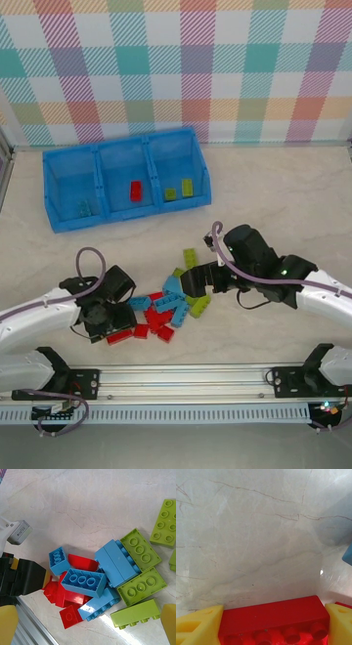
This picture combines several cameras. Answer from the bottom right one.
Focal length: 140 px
depth reading for the red lego seen at (275, 613):
0.085 m.
distance from camera to the surface at (201, 474):
0.063 m.
camera-to-surface at (211, 572) distance:
0.082 m.
the surface at (197, 564) camera distance:
0.080 m.
the surface at (348, 588) farther than the surface at (246, 520) by:
0.025 m.
the surface at (312, 520) depth from viewpoint:
0.074 m.
camera depth of the surface at (185, 498):
0.066 m.
